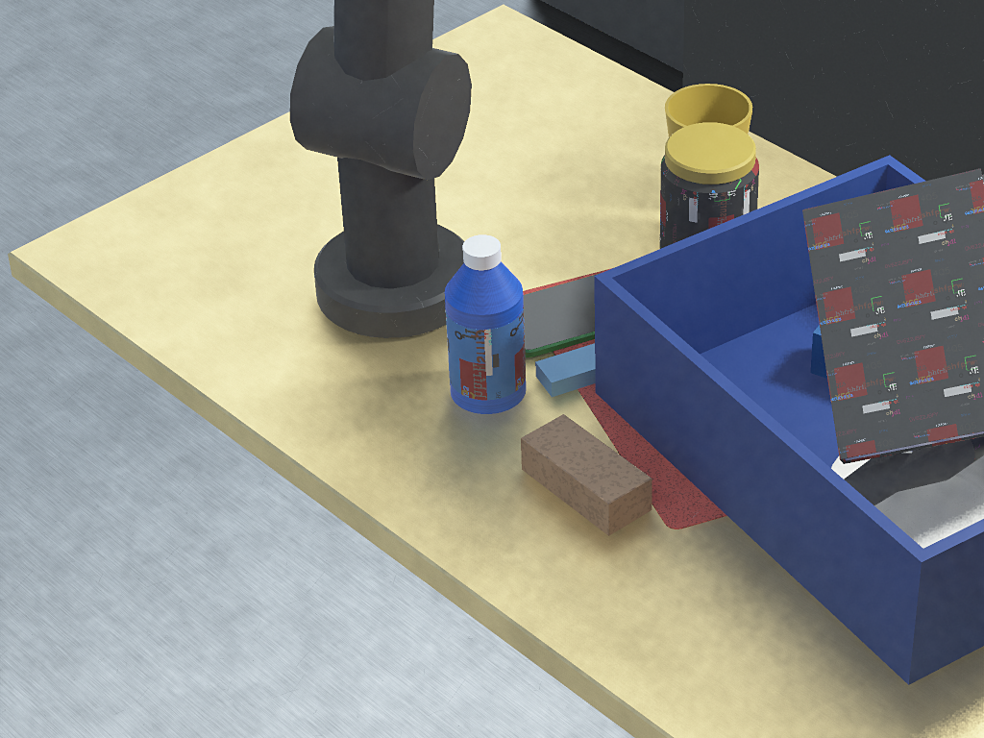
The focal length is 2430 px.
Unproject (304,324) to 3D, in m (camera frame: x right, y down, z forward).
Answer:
(-0.162, -0.038, 2.097)

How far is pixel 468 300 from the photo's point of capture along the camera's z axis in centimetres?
193.1

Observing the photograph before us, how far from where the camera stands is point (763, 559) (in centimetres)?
184.8

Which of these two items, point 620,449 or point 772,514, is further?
point 620,449

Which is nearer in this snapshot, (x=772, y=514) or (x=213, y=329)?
(x=772, y=514)

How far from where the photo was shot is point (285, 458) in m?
1.963

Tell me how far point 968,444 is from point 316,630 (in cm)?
146.0

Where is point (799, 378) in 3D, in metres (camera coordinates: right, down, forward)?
(0.253, 0.008, 2.010)

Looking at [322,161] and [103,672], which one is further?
[103,672]

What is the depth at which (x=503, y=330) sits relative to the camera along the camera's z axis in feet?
6.377

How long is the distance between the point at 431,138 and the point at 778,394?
13.86 inches

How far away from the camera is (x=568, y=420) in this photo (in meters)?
1.931

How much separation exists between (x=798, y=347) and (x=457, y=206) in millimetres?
367

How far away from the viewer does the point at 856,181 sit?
2031 millimetres

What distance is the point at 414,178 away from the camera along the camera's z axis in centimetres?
201.5

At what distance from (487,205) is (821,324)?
0.472m

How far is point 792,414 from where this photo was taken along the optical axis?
1.974 m
